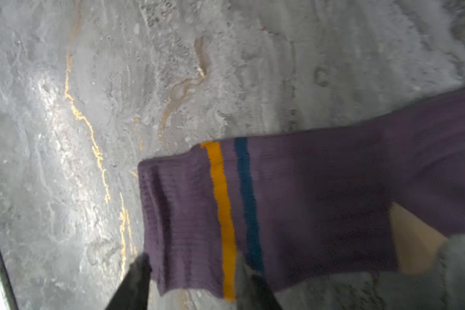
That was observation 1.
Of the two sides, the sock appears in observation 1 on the right.
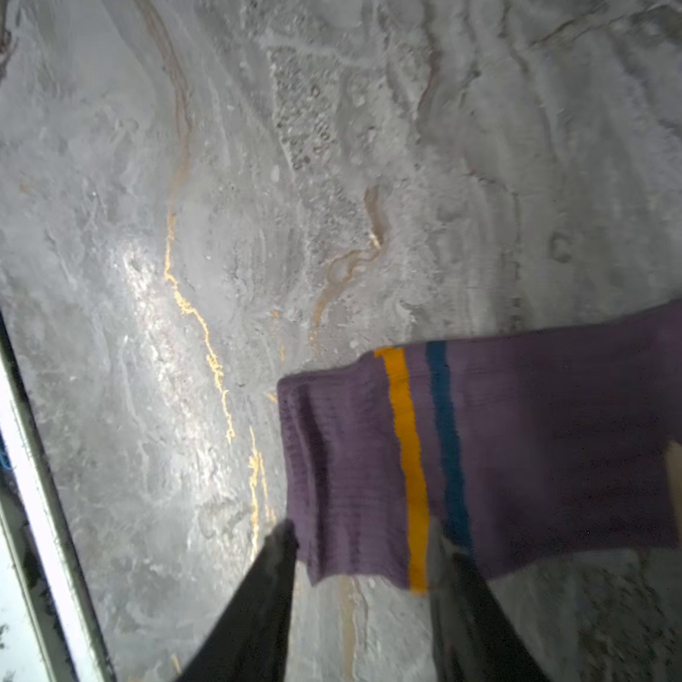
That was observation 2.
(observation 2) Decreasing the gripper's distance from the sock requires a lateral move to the right.
